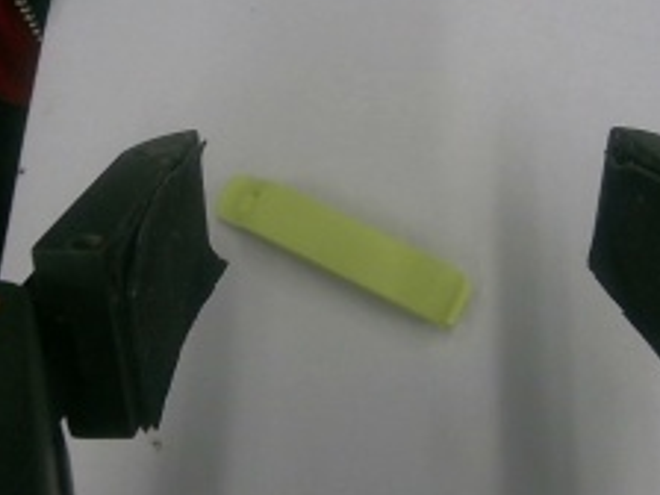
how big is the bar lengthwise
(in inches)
I make the bar about 2.6 in.

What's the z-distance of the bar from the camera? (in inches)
Estimated at 5.7 in.

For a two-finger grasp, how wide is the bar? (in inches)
That'd be about 0.5 in.

